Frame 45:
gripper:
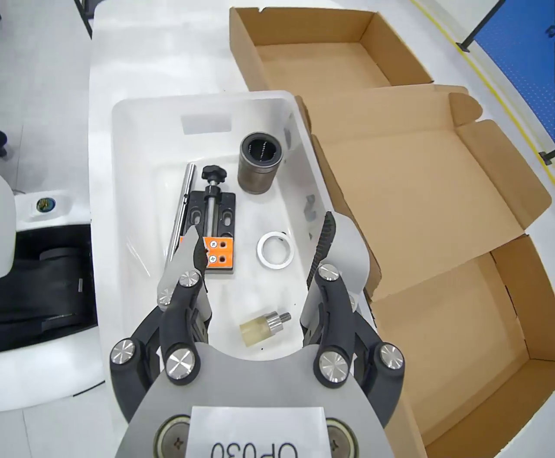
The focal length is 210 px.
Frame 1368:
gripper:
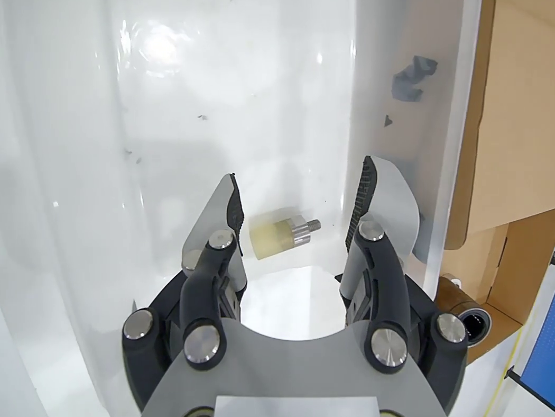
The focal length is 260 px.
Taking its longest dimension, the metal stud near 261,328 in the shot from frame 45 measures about 6.0 centimetres.
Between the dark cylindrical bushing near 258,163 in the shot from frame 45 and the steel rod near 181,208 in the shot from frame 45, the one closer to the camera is the dark cylindrical bushing.
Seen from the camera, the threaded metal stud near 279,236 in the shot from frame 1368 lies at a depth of 20.7 centimetres.
